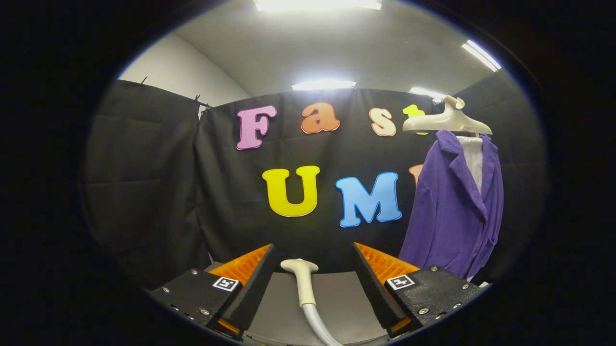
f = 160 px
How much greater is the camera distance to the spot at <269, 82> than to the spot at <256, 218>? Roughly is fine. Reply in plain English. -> The distance from the camera to the spot at <269, 82> minus the distance to the spot at <256, 218> comes out to 110 cm.
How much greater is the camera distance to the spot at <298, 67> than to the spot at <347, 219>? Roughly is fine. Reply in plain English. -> The distance from the camera to the spot at <298, 67> minus the distance to the spot at <347, 219> comes out to 82 cm.
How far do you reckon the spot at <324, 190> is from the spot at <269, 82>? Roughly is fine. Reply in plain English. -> The spot at <269, 82> lies at a distance from the spot at <324, 190> of about 215 cm.
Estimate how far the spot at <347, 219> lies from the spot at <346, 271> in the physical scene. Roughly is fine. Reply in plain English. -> The spot at <346, 271> and the spot at <347, 219> are 38 cm apart.
